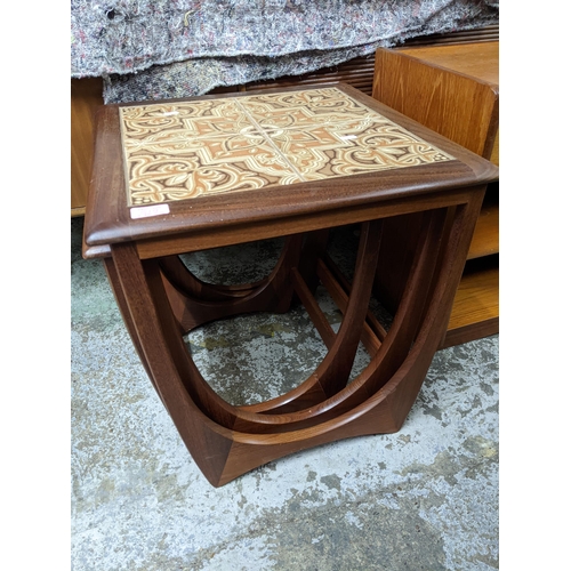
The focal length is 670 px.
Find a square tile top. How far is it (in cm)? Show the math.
Position in the image: (259, 144)
Edges: (125, 151), (453, 158)
Size in the image = √((453 − 125)² + (158 − 151)²) = 328 px
Real size ≈ 43.6 cm
Depth = focal length × real size / size in the image = 670 × 43.6 / 328 = 89.1 cm
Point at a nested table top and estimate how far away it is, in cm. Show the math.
Position in the image: (259, 159)
Edges: (95, 173), (485, 162)
Size in the image = √((485 − 95)² + (173 − 162)²) = 390 px
Real size ≈ 49.2 cm
Depth = focal length × real size / size in the image = 670 × 49.2 / 390 = 84.5 cm
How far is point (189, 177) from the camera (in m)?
0.804
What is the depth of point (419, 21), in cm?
125.6
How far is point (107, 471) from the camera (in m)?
1.044
